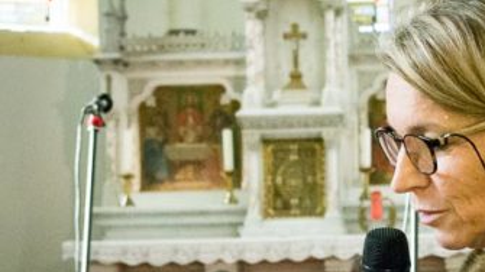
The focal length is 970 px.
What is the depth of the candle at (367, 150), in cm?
667.2
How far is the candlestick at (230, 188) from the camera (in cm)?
717.2
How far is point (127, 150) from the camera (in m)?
7.066
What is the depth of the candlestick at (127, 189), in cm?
705.5
